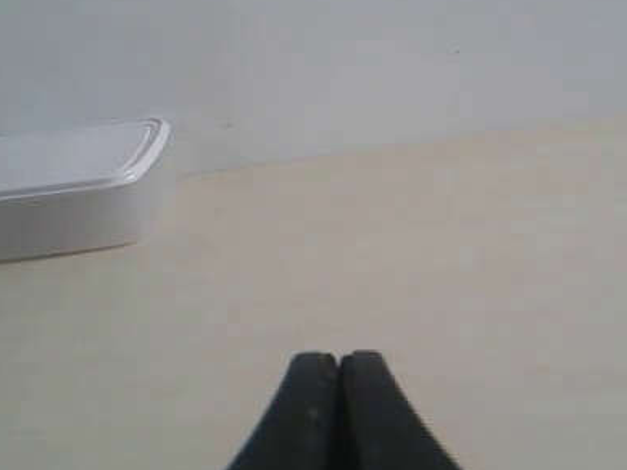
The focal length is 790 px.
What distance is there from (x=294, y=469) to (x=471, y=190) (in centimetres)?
51.8

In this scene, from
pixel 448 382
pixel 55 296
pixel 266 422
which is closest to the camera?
pixel 266 422

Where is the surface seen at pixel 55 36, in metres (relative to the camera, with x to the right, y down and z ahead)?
(-0.204, -0.158, 0.629)

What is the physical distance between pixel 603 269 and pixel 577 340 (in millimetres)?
70

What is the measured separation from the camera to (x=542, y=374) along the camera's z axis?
40.6 cm

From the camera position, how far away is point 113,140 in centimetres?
63.0

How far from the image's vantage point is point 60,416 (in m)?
0.436

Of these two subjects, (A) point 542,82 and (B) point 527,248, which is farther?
(A) point 542,82

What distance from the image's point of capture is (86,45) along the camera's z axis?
63.4 centimetres

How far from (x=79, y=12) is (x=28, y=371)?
0.293m

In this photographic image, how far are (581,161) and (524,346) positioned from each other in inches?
9.01

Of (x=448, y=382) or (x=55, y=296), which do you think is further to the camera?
(x=55, y=296)

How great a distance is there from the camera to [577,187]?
1.863 feet

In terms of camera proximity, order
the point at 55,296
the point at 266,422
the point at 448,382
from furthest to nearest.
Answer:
the point at 55,296 > the point at 448,382 > the point at 266,422

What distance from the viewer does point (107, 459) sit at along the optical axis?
402 millimetres

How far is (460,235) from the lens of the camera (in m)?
0.535

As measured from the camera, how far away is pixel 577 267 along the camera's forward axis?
482mm

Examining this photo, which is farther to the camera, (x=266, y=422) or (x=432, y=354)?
(x=432, y=354)

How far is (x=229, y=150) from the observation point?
0.684 meters

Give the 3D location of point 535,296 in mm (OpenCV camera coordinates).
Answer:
(129, 36, 463)

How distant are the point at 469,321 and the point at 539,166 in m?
0.200

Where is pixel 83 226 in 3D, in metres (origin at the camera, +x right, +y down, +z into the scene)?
(-0.166, -0.007, 0.578)

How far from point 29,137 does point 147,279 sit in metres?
0.201
